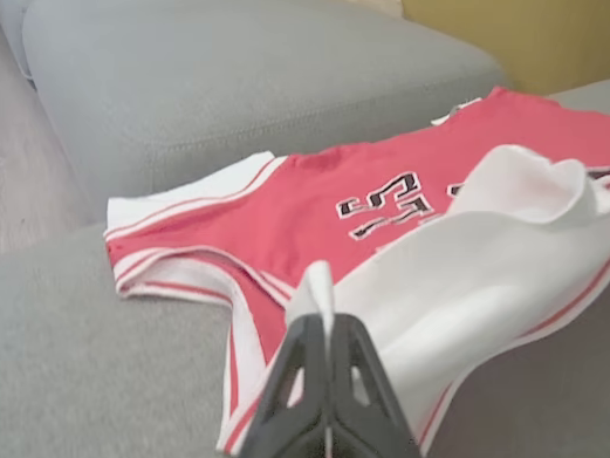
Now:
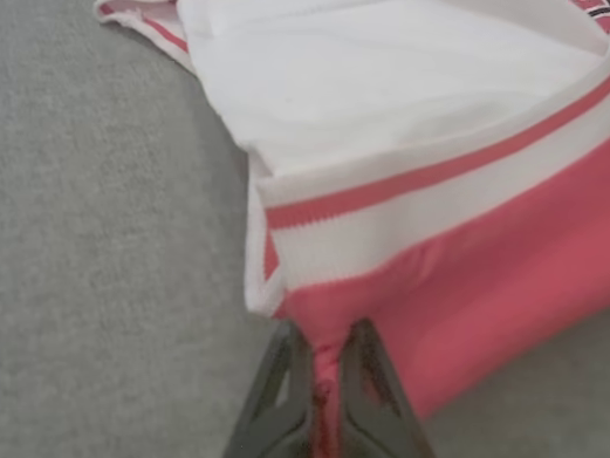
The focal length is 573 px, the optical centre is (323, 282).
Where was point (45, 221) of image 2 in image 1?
out of view
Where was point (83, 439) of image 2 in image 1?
out of view
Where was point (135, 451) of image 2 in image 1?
out of view
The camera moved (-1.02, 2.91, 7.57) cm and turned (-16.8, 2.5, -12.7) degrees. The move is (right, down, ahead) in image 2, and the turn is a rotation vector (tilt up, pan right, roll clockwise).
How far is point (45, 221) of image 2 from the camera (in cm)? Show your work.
In image 1: out of view, so can't triangulate
Depth by eye ≈ 14.0 cm
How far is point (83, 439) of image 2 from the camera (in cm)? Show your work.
In image 1: out of view, so can't triangulate
Depth by eye ≈ 11.4 cm
